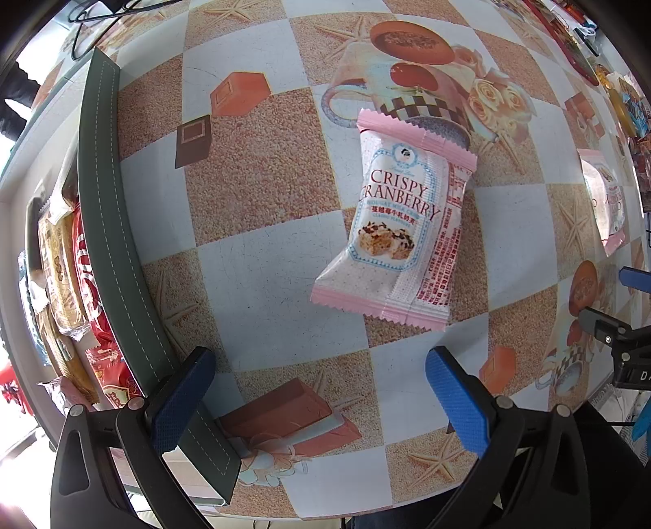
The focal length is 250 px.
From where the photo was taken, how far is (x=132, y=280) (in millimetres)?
142

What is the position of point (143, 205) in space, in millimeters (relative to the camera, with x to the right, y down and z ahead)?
(-139, -56, 154)

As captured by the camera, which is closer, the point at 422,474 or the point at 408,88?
the point at 408,88

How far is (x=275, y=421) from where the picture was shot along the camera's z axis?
174mm

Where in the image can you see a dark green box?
(105, 211)

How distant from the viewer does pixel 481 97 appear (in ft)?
0.467

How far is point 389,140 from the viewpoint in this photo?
4.98 inches

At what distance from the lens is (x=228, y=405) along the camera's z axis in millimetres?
173

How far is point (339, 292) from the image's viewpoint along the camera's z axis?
0.467 feet

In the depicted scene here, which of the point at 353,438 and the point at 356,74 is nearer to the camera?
the point at 356,74

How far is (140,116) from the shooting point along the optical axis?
0.144 m

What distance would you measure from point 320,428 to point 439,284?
14.2 cm

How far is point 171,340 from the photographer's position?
167 millimetres

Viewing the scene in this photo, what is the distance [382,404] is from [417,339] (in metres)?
0.059

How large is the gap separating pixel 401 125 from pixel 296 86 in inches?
3.29

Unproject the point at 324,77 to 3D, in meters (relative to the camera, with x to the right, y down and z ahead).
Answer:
(0.003, -0.150, 0.143)

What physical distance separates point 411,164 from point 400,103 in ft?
0.219
